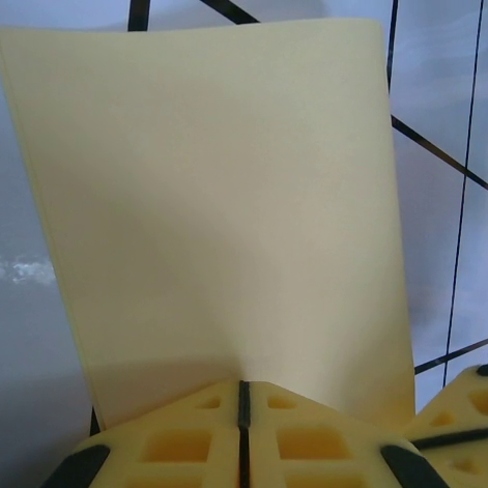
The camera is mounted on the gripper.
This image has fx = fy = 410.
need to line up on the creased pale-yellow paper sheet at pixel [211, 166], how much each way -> Left 7 millimetres and up 49 millimetres.
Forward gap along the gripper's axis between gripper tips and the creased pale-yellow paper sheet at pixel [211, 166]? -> 19 millimetres.
